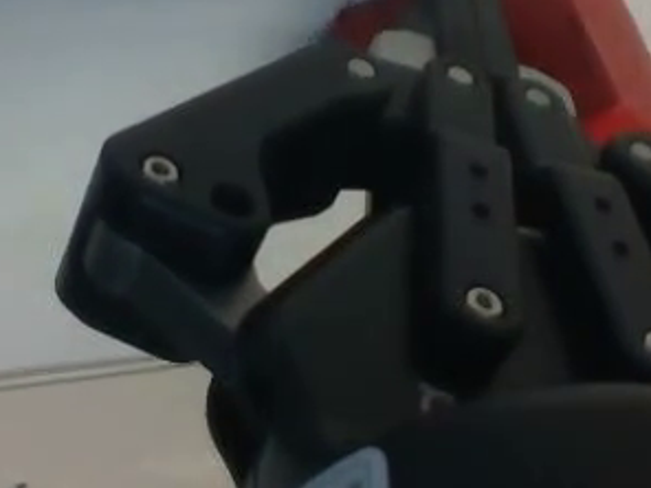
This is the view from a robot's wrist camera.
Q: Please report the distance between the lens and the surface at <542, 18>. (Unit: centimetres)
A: approx. 26.9 cm
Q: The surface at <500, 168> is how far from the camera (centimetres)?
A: approx. 16.3 cm
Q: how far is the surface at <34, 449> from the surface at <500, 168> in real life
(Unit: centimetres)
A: approx. 39.7 cm
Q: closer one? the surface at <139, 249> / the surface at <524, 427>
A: the surface at <524, 427>
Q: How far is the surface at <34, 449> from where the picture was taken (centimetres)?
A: approx. 52.5 cm
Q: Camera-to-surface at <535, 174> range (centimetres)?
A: approx. 17.0 cm
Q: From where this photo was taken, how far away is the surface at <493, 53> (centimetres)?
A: approx. 20.6 cm
